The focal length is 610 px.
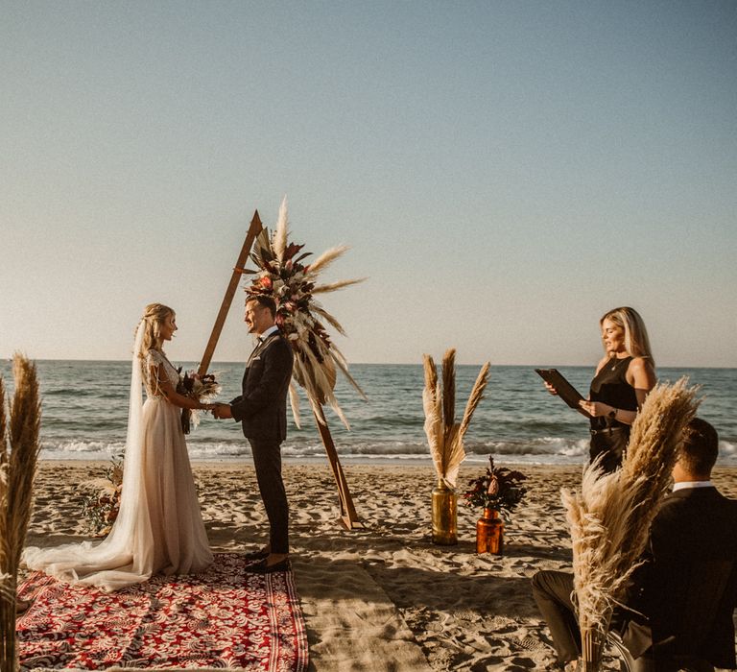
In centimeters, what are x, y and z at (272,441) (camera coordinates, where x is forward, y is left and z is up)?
(498, 79, -86)

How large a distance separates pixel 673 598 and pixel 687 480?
45 centimetres

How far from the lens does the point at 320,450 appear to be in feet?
51.2

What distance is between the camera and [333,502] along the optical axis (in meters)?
7.92

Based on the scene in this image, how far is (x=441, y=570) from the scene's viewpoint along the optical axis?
16.9ft

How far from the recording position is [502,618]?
414 centimetres

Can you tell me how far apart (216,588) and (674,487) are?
3.35 meters

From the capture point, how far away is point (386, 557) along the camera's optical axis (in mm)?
5512

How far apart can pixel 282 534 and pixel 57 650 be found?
1931mm

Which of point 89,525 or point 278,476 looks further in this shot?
point 89,525

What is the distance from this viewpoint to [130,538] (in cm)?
485

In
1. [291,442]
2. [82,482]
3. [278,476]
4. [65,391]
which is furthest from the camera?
[65,391]

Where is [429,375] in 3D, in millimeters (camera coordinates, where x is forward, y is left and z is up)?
(5980, -599, -391)

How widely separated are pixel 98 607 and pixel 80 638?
514 mm

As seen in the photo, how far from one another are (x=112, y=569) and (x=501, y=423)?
19.4m

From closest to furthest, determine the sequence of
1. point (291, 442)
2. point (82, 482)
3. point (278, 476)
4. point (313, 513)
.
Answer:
point (278, 476), point (313, 513), point (82, 482), point (291, 442)

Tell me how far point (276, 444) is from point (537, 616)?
7.68ft

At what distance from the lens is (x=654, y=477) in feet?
5.56

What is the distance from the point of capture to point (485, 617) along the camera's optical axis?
13.6 ft

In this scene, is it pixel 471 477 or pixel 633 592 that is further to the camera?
pixel 471 477

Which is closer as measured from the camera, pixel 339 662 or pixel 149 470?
pixel 339 662

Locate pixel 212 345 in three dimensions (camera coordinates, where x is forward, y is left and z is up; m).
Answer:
(5.63, 1.44, -0.08)

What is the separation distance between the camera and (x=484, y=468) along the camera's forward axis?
43.0 ft
